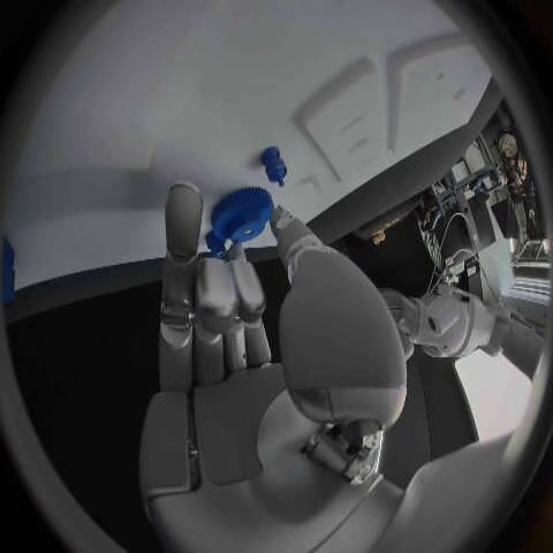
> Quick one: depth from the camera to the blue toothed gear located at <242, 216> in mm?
122 mm
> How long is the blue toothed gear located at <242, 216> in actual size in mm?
59 mm
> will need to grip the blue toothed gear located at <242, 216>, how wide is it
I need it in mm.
41 mm
